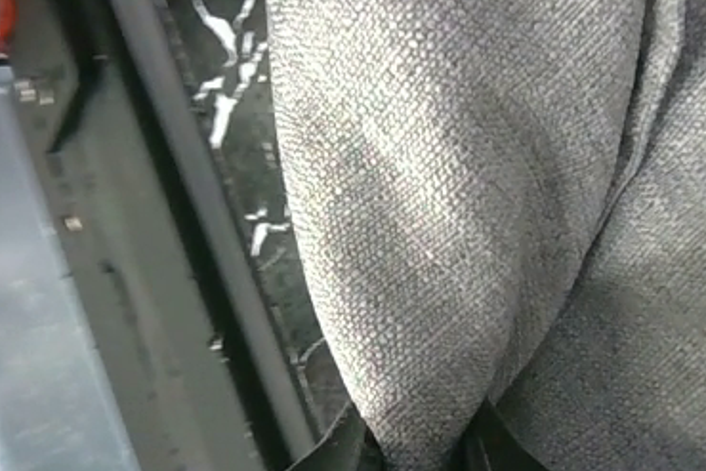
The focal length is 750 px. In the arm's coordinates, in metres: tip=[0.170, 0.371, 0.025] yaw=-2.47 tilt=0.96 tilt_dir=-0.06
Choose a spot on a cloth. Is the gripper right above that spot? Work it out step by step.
Cloth: pixel (659, 124)
Going straight down, the gripper lands at: (476, 381)
Offset right in the image ≈ 0.041 m
Offset up in the image ≈ 0.054 m
Image right, in the arm's axes = (cos(yaw), sin(yaw)) = (cos(-2.47), sin(-2.47)) = (-0.783, -0.622)
Image up, in the arm's axes = (-sin(yaw), cos(yaw)) = (0.622, -0.783)
Move = offset right × image right + offset up × image up = 0.041 × (-0.783, -0.622) + 0.054 × (0.622, -0.783) = (0.001, -0.068) m
New position = tip + move = (0.170, 0.371) + (0.001, -0.068) = (0.171, 0.303) m
Length of the move = √(0.001² + (-0.068)²) = 0.068 m
Lined up (within 0.02 m)? 0.068 ≥ 0.02, so no
